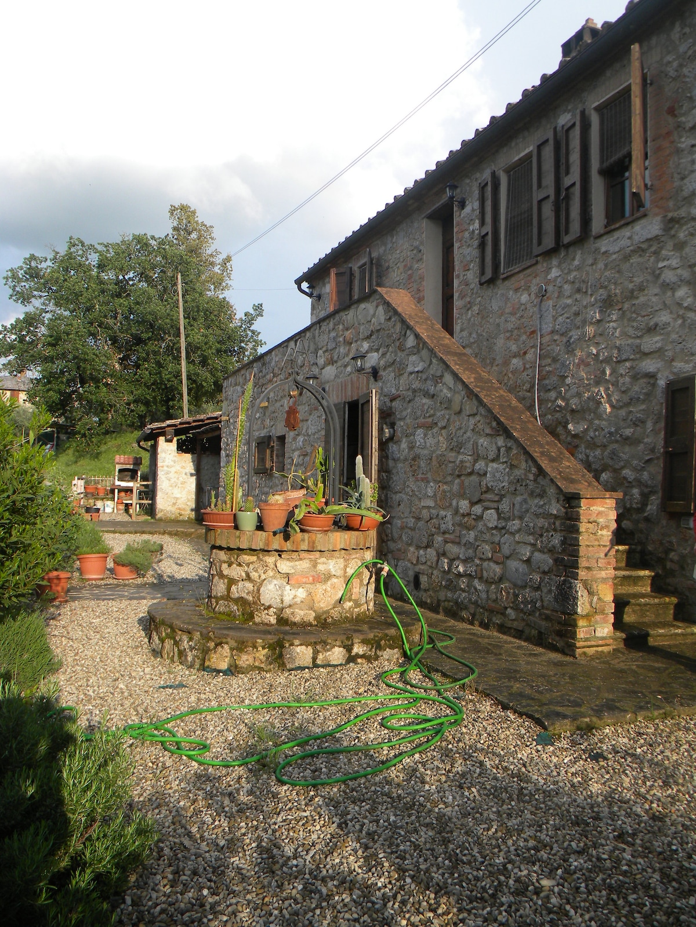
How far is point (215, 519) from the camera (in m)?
4.59
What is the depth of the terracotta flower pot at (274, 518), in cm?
451.6
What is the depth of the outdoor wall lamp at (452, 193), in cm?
850.0
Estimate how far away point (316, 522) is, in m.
4.47
